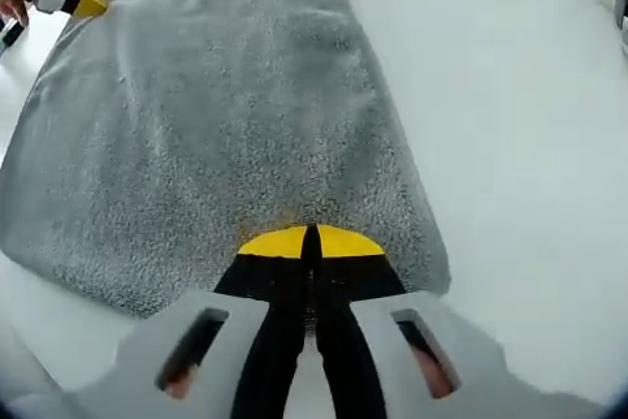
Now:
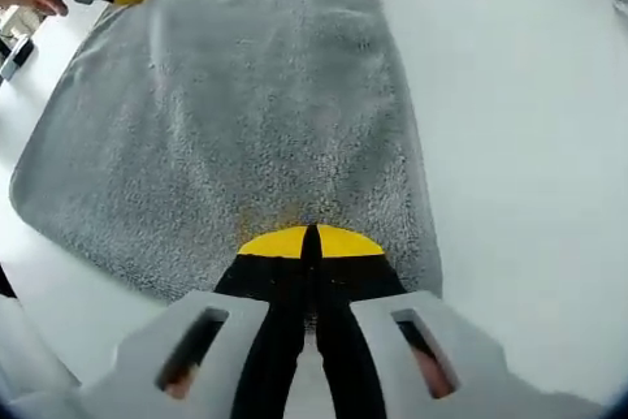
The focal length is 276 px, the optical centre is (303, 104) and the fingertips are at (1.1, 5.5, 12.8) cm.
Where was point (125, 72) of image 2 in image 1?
[94, 87]
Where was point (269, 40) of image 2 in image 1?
[243, 45]
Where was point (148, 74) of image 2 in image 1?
[119, 89]
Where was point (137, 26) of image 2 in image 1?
[102, 39]
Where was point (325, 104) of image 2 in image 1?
[308, 105]
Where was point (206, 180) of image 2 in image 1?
[195, 194]
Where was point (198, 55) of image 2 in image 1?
[170, 65]
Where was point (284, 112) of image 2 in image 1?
[266, 117]
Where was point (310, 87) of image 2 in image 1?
[290, 89]
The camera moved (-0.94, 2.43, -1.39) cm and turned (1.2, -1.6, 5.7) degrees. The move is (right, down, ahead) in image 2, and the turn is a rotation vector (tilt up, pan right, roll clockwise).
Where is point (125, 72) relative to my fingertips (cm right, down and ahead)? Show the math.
Same point in image 1: (94, 87)
Lens distortion: too large to triangulate
Depth ≈ 20.7 cm
Right of the camera ≈ -15.8 cm
Down from the camera ≈ -2.9 cm
Offset = (right, down, depth) - fingertips = (-15.8, -2.9, 20.7) - (1.1, 5.5, 12.8) = (-16.9, -8.4, 7.9) cm
Between the fingers? no
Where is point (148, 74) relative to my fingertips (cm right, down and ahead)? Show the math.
Same point in image 1: (119, 89)
Lens distortion: too large to triangulate
Depth ≈ 19.8 cm
Right of the camera ≈ -12.6 cm
Down from the camera ≈ -2.4 cm
Offset = (right, down, depth) - fingertips = (-12.6, -2.4, 19.8) - (1.1, 5.5, 12.8) = (-13.7, -7.9, 7.0) cm
Between the fingers? no
